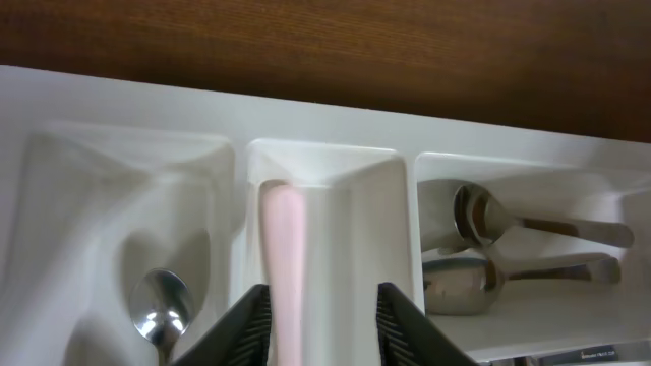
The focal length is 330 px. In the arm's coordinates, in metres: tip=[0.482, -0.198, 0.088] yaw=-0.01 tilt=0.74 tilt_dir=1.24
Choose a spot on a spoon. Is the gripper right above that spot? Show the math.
Spoon: pixel (161, 309)
Spot straight below the gripper: (276, 283)
Offset right in the picture ≈ -0.055 m
Offset up in the picture ≈ -0.011 m
Picture right, in the arm's axes = (cos(yaw), sin(yaw)) = (cos(-0.01), sin(-0.01)) = (1.000, -0.010)
Picture up, in the arm's axes = (-sin(yaw), cos(yaw)) = (0.010, 1.000)
Move = offset right × picture right + offset up × picture up = -0.055 × (1.000, -0.010) + (-0.011) × (0.010, 1.000) = (-0.055, -0.010) m
Goal = tip + move = (0.482, -0.198) + (-0.055, -0.010) = (0.427, -0.208) m
Distance to move = √((-0.055)² + (-0.010)²) = 0.056 m
Lined up (within 0.02 m)? 0.056 ≥ 0.02, so no
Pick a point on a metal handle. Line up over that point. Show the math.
Metal handle: pixel (606, 233)
Spot straight below the gripper: (276, 283)
Offset right in the picture ≈ 0.256 m
Offset up in the picture ≈ 0.037 m
Picture right, in the arm's axes = (cos(yaw), sin(yaw)) = (cos(-0.01), sin(-0.01)) = (1.000, -0.010)
Picture up, in the arm's axes = (-sin(yaw), cos(yaw)) = (0.010, 1.000)
Move = offset right × picture right + offset up × picture up = 0.256 × (1.000, -0.010) + 0.037 × (0.010, 1.000) = (0.256, 0.034) m
Goal = tip + move = (0.482, -0.198) + (0.256, 0.034) = (0.738, -0.164) m
Distance to move = √(0.256² + 0.034²) = 0.258 m
Lined up before moving (within 0.02 m)? 0.258 ≥ 0.02, so no
